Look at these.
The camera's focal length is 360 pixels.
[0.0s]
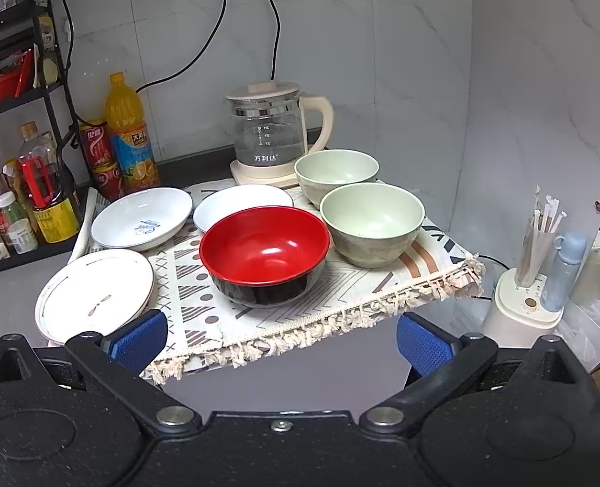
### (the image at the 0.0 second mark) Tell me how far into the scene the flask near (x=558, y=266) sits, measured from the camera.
about 63.4 centimetres

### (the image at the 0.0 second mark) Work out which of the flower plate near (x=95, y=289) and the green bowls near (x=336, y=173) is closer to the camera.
the flower plate

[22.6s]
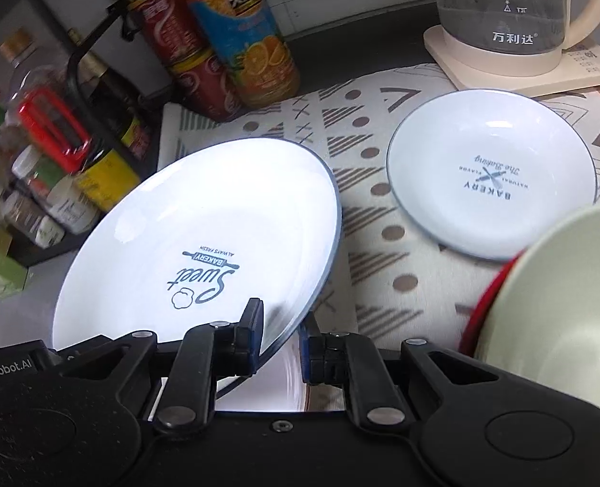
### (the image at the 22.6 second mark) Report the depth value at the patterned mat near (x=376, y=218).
about 27.2 centimetres

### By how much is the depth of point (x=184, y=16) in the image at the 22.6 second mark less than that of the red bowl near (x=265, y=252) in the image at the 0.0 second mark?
17.7 centimetres

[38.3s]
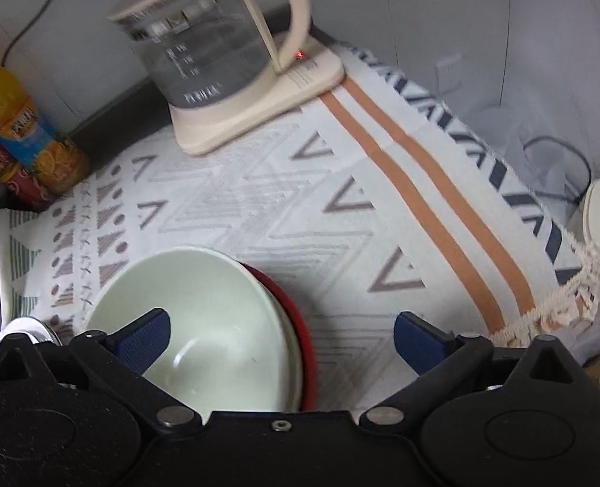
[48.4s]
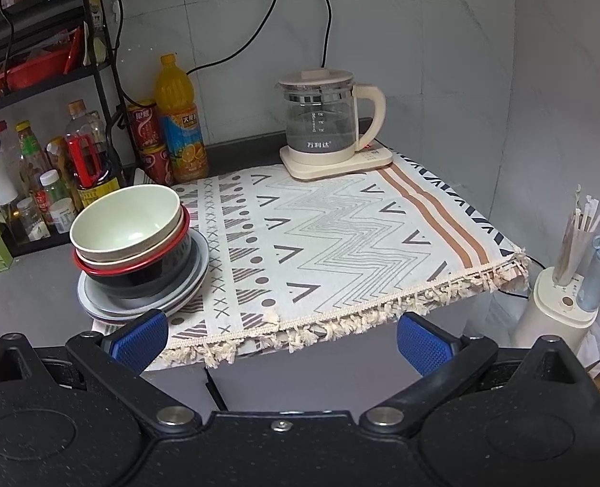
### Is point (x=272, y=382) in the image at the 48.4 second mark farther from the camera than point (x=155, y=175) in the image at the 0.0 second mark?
nope

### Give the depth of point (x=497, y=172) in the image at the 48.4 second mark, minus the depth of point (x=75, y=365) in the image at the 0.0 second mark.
104.5 centimetres

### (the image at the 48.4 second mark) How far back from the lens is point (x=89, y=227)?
about 40.9 centimetres

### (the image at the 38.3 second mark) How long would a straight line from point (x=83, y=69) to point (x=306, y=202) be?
about 39.4 centimetres

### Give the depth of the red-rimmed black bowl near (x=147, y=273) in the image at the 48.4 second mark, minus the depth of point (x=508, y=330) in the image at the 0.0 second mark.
-34.3 centimetres

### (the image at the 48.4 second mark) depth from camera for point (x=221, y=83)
about 70.2 centimetres

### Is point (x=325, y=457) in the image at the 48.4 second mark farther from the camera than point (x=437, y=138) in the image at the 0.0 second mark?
nope

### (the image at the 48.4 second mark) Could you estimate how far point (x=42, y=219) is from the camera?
about 57.0 centimetres

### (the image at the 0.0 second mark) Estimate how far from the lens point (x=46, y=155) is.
about 49.5 centimetres

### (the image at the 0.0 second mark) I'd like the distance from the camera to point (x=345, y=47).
about 77.3 centimetres

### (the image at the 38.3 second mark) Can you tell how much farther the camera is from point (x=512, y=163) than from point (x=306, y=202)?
about 43.1 centimetres

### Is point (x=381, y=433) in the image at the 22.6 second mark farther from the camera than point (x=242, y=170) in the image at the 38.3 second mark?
nope

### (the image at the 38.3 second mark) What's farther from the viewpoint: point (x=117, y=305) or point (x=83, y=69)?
point (x=83, y=69)

